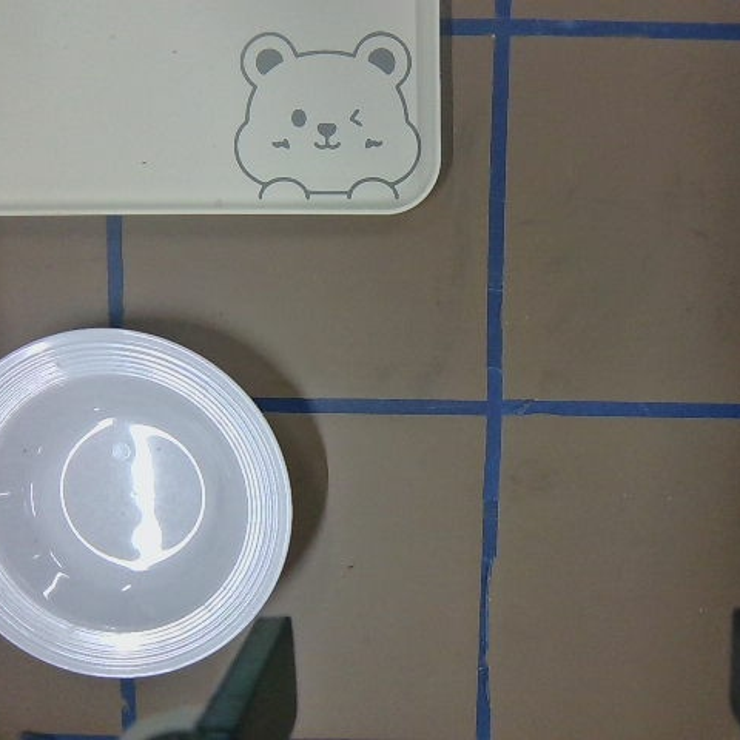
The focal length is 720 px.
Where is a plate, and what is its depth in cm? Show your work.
Location: (124, 486)
Opposite edges: (124, 332), (124, 676)
Span in pixels = 676 − 332 = 344 px
True span ≈ 22.5 cm
Depth = focal length × true span / span in pixels = 720 × 22.5 / 344 = 47.1 cm
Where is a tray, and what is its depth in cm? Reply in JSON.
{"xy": [104, 107], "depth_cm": 44.6}
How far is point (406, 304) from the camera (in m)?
0.464
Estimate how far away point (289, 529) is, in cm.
45.1
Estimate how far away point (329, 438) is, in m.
0.475
